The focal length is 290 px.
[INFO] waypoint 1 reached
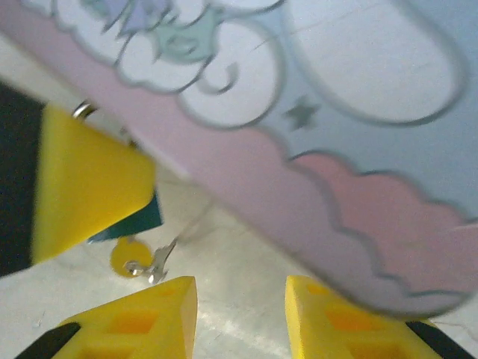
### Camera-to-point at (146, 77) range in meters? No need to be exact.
0.06 m

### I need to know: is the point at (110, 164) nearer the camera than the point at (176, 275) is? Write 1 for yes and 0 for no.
1

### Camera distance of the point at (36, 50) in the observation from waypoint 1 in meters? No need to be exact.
0.07 m

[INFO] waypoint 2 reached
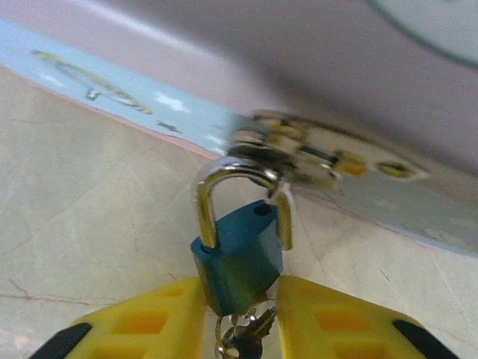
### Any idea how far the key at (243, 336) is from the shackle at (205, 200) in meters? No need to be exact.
0.05 m

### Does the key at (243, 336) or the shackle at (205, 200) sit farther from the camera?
the key

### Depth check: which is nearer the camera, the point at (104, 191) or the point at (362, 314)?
the point at (362, 314)

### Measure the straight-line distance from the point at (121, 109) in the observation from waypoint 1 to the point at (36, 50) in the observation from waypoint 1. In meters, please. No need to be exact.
0.03 m

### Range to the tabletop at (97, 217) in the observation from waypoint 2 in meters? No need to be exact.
0.09 m

